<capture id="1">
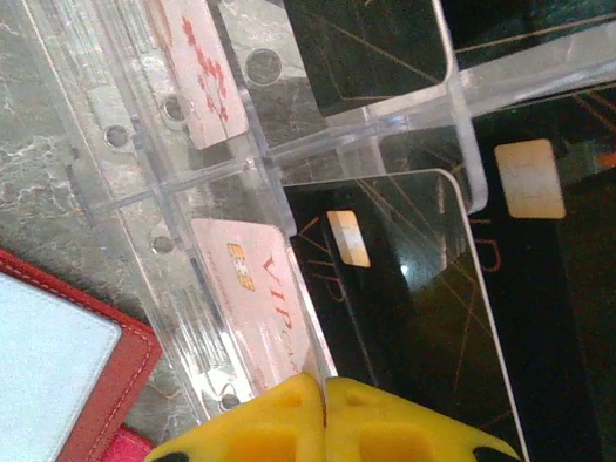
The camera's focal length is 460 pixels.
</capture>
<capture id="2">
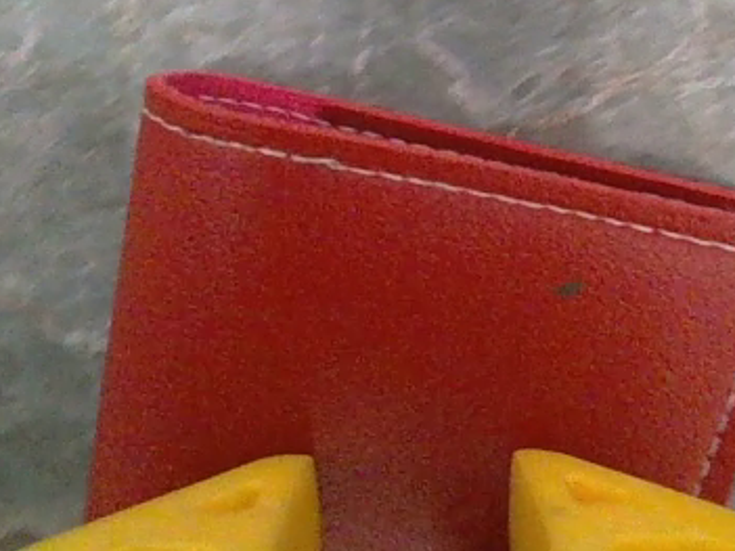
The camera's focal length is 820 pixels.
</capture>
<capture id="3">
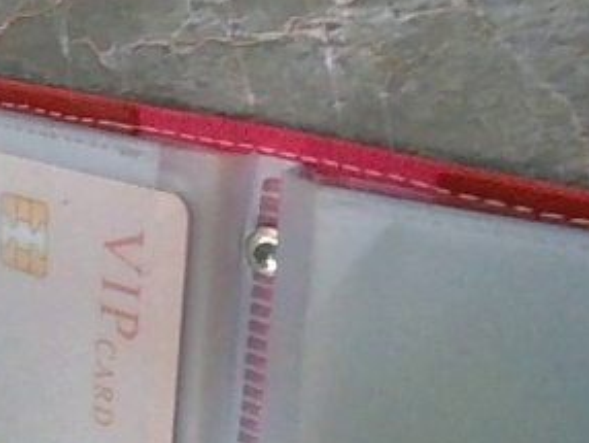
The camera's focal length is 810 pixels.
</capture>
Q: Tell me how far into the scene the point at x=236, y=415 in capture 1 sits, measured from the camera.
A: 7.6 centimetres
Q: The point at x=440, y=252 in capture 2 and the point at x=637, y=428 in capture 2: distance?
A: 3.0 centimetres
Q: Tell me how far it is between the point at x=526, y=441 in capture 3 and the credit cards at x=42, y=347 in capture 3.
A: 7.3 centimetres
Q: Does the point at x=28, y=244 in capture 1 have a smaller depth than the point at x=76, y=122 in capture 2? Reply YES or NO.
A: NO
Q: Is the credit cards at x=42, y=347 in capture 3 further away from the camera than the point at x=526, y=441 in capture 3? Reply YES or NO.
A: YES
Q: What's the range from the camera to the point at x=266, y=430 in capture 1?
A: 7.2 centimetres
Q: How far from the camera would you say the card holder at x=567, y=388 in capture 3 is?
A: 9.2 centimetres
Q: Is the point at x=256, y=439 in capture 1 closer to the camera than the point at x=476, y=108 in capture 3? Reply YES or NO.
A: YES
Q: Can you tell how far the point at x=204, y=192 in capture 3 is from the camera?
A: 10.7 centimetres
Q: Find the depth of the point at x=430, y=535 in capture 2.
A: 9.9 centimetres
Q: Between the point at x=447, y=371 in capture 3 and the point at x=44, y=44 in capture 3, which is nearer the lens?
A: The point at x=447, y=371 in capture 3
